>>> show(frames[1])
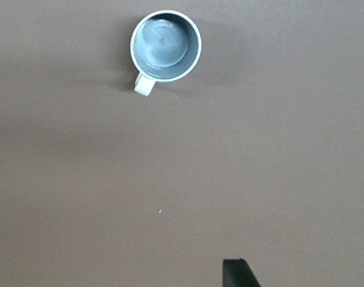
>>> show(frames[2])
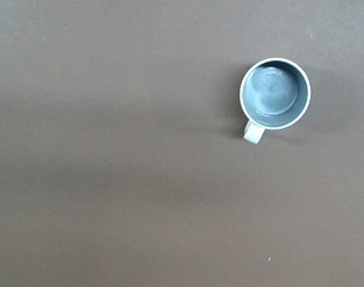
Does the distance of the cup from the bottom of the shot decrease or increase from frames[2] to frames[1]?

Increase.

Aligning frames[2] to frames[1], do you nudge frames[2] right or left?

Left.

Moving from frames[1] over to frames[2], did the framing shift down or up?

Up.

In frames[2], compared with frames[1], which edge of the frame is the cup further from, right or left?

Left.

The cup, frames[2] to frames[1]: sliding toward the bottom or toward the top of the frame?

Toward the top.

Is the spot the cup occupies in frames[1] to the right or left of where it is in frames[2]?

Left.

